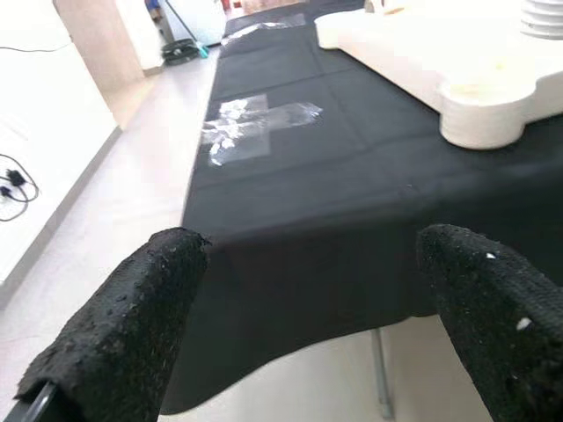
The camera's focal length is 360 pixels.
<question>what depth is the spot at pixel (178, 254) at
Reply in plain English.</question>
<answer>Measured from the camera, the spot at pixel (178, 254) is 8.4 centimeters away.</answer>
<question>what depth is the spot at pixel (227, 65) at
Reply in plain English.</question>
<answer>Measured from the camera, the spot at pixel (227, 65) is 56.6 centimeters away.</answer>
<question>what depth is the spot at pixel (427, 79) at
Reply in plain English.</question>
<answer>Measured from the camera, the spot at pixel (427, 79) is 31.4 centimeters away.</answer>
